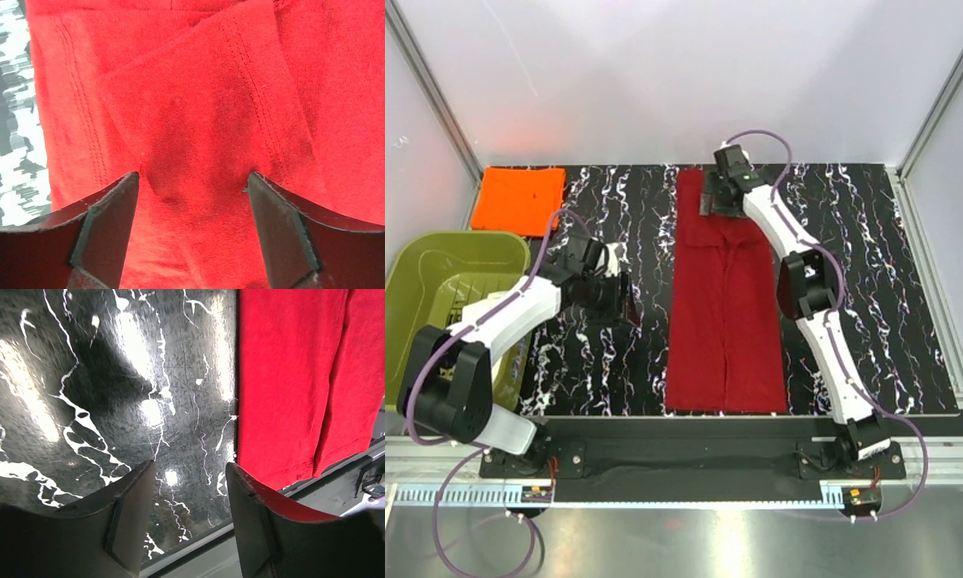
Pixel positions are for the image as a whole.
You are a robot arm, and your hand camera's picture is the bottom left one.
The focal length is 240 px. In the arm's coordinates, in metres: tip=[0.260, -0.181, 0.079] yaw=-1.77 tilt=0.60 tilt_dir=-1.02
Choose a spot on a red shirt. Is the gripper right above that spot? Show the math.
Red shirt: pixel (289, 379)
Where the gripper would land: (155, 425)
Gap right in the picture ≈ 0.143 m
Gap up in the picture ≈ 0.029 m
Picture right, in the arm's axes = (cos(yaw), sin(yaw)) = (cos(-1.77), sin(-1.77)) = (-0.198, -0.980)
Picture up, in the arm's axes = (-sin(yaw), cos(yaw)) = (0.980, -0.198)
Move = gap right * picture right + gap up * picture up = 0.143 * (-0.198, -0.980) + 0.029 * (0.980, -0.198) = (0.000, -0.146) m
New position = tip + move = (0.260, -0.181) + (0.000, -0.146) = (0.260, -0.327) m
Length of the move = sqrt(0.000^2 + (-0.146)^2) = 0.146 m
Lined up (within 0.02 m)? 0.146 >= 0.02, so no
